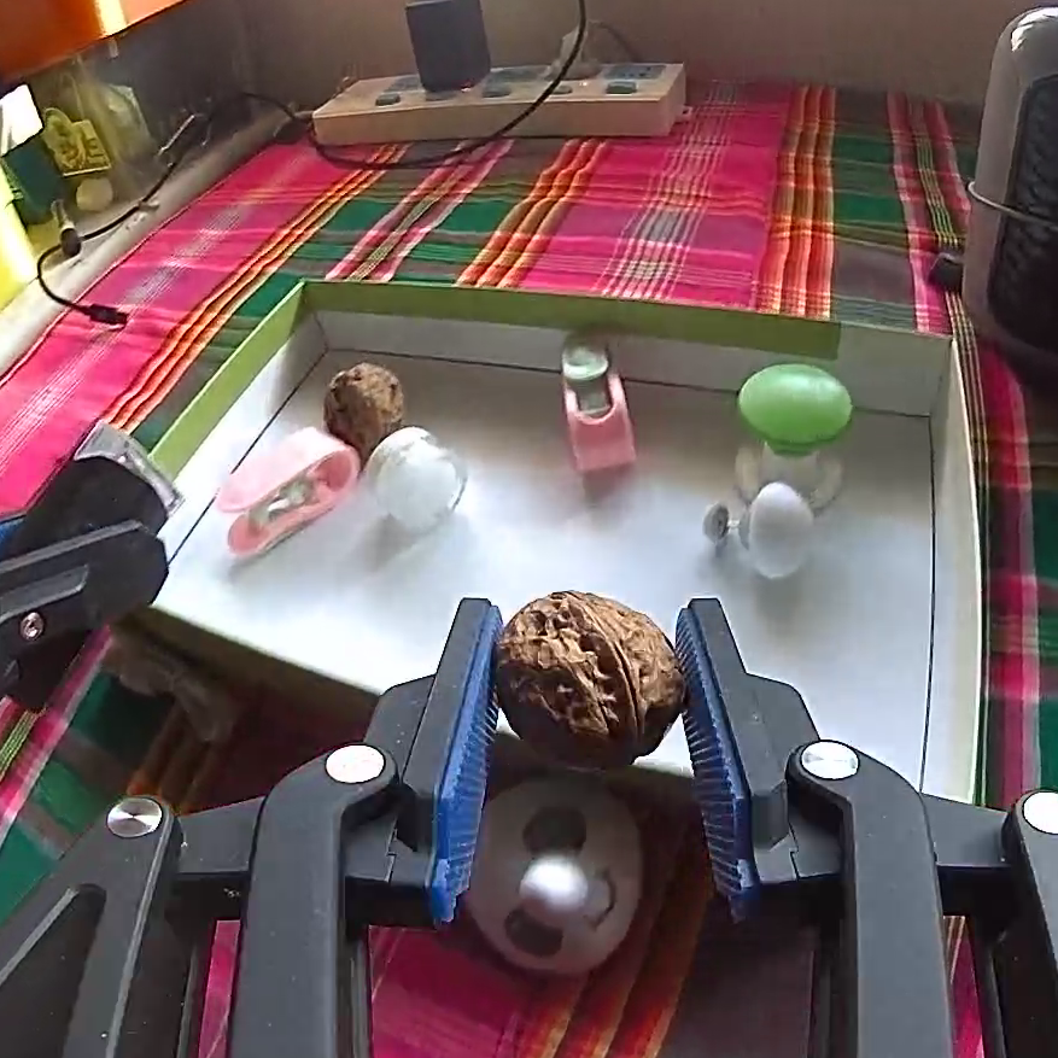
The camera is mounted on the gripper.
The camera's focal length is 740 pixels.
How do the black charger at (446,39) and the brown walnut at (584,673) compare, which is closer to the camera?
Between the black charger at (446,39) and the brown walnut at (584,673), the one more in the foreground is the brown walnut.

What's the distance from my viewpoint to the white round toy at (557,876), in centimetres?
Seen from the camera, the white round toy at (557,876) lies at a depth of 13 cm.

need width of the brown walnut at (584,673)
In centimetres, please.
The true width of the brown walnut at (584,673) is 3 cm.

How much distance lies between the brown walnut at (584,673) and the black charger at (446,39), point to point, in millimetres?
The segment joining the brown walnut at (584,673) and the black charger at (446,39) has a length of 454 mm.

